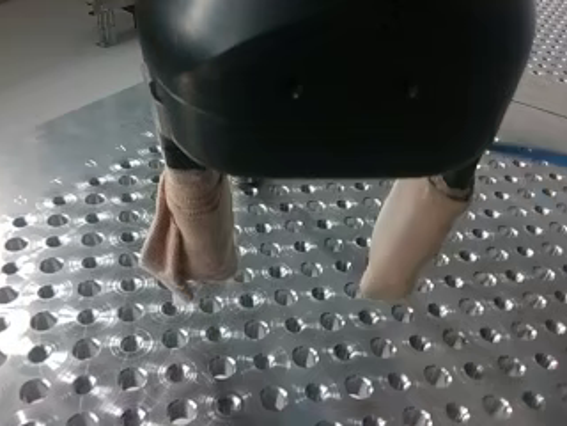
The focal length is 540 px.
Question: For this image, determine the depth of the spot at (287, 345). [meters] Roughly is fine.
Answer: 0.18

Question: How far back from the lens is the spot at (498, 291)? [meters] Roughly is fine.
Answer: 0.22

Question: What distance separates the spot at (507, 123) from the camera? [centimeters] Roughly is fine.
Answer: 35

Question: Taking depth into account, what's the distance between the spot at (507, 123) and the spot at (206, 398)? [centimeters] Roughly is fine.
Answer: 28

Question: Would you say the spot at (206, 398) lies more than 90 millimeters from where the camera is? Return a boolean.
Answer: true

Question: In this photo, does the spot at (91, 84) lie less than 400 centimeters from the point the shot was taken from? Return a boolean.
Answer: true

